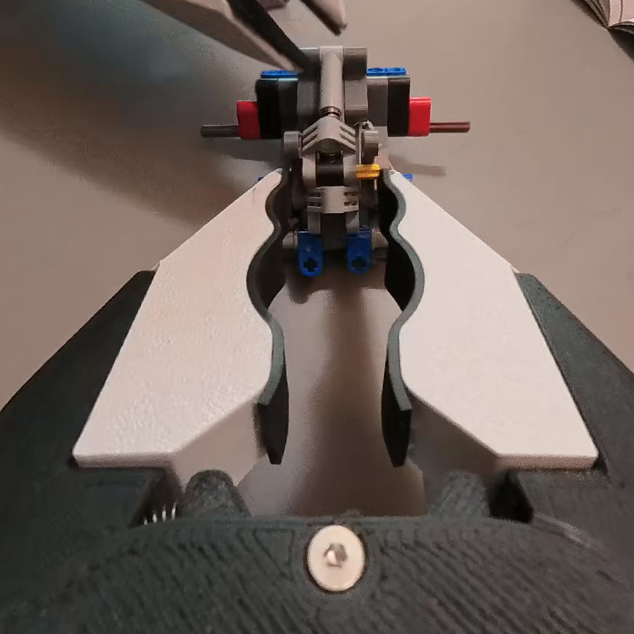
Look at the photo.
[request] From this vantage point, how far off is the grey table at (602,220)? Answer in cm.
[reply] 19.0 centimeters
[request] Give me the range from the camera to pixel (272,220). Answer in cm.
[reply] 10.8 centimeters
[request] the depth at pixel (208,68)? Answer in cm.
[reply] 19.7 centimeters
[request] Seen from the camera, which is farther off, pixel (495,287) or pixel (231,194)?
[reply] pixel (231,194)
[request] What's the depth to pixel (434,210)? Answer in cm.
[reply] 10.9 centimeters
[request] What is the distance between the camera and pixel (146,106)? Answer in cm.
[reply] 19.0 centimeters
